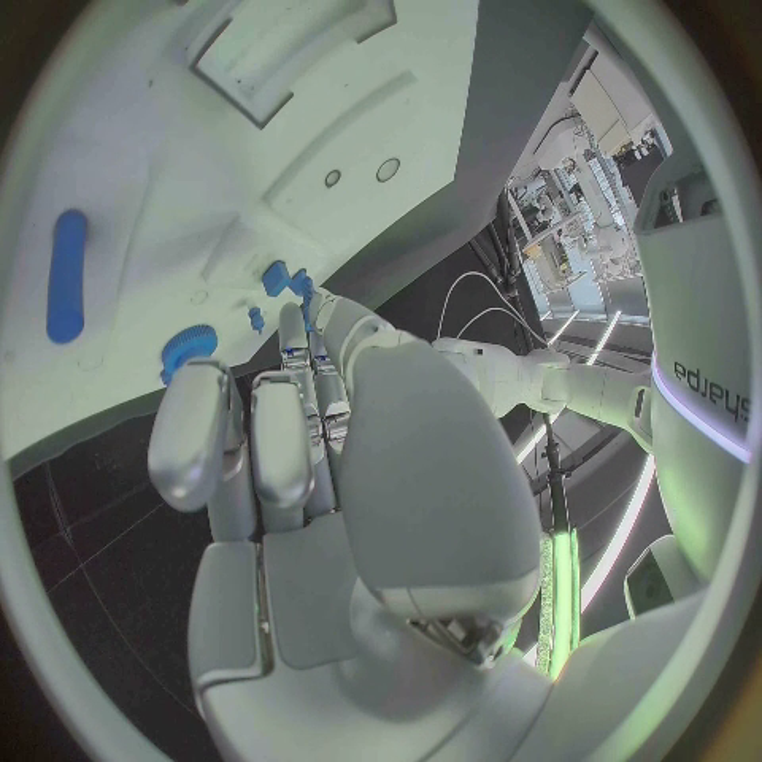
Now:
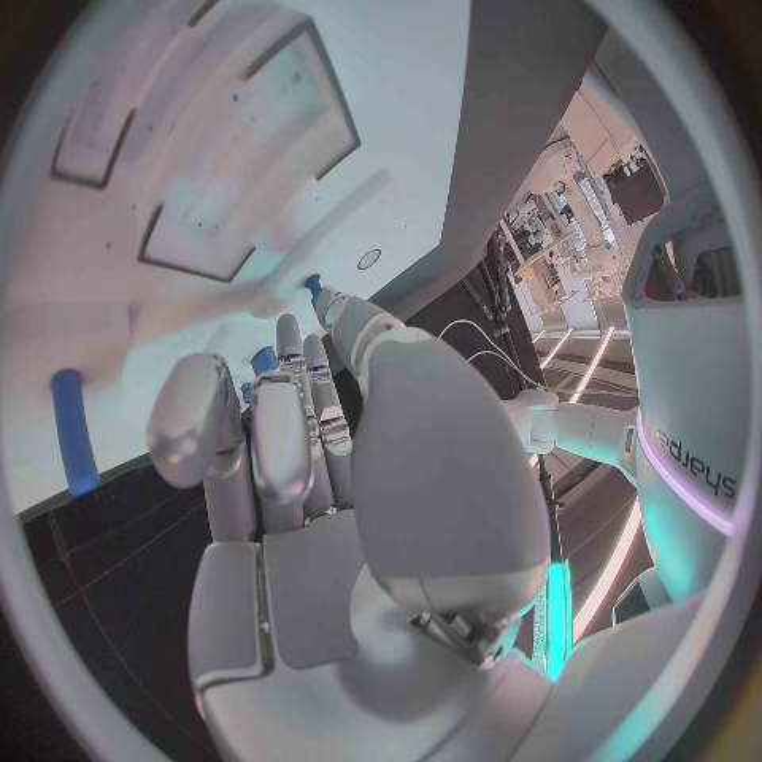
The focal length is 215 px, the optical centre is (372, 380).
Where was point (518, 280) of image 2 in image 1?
[525, 256]
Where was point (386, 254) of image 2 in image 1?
[404, 171]
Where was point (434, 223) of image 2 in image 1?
[449, 150]
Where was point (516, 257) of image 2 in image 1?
[524, 234]
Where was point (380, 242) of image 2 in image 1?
[399, 152]
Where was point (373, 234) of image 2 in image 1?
[394, 142]
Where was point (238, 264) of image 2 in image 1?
[273, 110]
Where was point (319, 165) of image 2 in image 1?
[361, 32]
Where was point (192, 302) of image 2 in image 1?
[213, 170]
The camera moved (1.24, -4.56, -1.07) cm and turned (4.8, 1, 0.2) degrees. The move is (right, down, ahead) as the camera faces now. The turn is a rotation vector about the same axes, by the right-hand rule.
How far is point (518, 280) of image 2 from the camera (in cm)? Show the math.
Same point in image 1: (525, 256)
Lens distortion: too large to triangulate
Estimated depth ≈ 275.3 cm
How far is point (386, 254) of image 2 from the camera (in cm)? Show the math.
Same point in image 1: (404, 171)
Lens distortion: too large to triangulate
Estimated depth ≈ 18.6 cm
